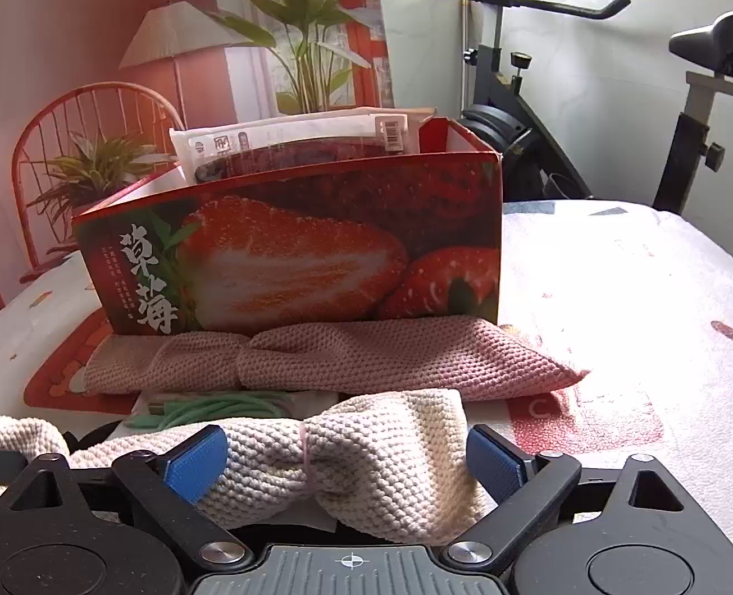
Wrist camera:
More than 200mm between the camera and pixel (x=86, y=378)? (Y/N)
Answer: Y
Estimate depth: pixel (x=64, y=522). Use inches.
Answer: 2.0in
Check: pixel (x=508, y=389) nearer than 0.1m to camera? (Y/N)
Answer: N
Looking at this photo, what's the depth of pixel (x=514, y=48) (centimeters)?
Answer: 115.5cm
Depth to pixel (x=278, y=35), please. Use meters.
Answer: 0.787m
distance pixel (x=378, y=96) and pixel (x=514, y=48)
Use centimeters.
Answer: 60.8cm
